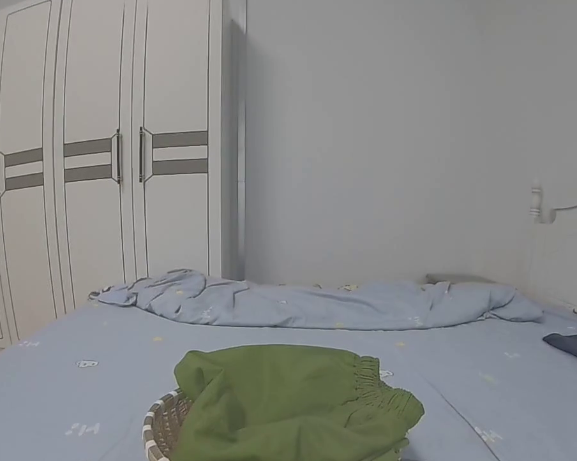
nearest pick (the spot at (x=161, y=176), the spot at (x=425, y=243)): the spot at (x=161, y=176)
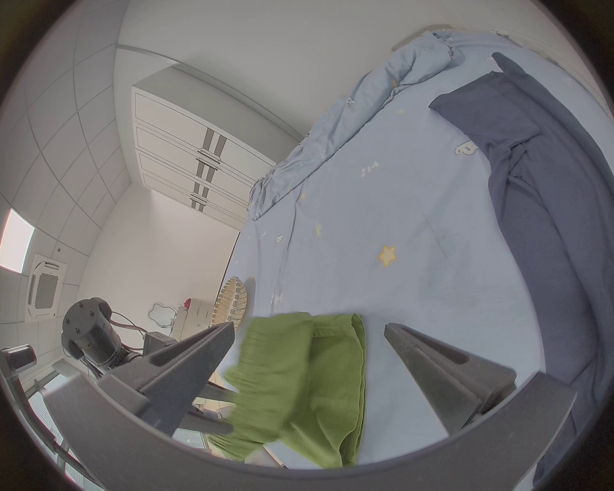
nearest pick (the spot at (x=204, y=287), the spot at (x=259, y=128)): the spot at (x=259, y=128)
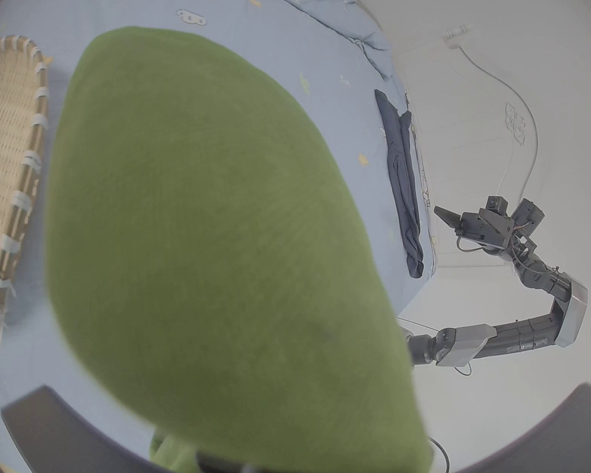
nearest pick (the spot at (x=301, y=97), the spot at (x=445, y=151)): the spot at (x=301, y=97)
